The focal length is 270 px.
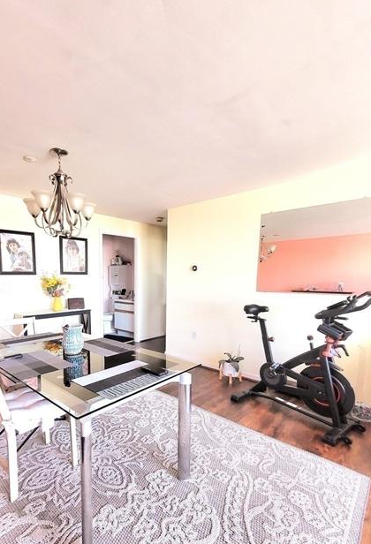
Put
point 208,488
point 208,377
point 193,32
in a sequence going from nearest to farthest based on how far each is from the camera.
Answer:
point 193,32 → point 208,488 → point 208,377

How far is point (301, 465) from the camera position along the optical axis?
1786 millimetres

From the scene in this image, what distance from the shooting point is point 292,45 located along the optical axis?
1399mm

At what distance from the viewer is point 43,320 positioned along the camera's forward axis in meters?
3.75

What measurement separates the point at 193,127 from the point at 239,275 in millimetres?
1975

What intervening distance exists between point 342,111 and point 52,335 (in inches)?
118

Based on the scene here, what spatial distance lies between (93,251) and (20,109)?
2956 millimetres

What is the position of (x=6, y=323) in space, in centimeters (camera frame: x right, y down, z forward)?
(-208, 62, 295)

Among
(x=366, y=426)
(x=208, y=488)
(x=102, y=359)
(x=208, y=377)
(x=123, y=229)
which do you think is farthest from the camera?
(x=123, y=229)

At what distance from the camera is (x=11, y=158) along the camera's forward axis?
8.17ft

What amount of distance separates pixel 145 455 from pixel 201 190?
2914mm

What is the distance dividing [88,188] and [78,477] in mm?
2982

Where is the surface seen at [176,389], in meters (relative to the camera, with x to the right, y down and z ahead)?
(-0.11, 1.42, 3.05)

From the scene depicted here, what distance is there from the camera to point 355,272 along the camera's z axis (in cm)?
272

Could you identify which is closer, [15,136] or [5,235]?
[15,136]

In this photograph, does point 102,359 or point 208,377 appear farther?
point 208,377

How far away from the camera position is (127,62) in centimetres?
147

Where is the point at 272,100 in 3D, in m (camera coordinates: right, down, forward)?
(0.53, -1.04, 1.79)

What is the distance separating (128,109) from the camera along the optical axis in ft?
6.01

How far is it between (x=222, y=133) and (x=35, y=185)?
2337 millimetres

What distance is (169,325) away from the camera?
4.30 metres

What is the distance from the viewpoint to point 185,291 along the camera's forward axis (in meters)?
4.10
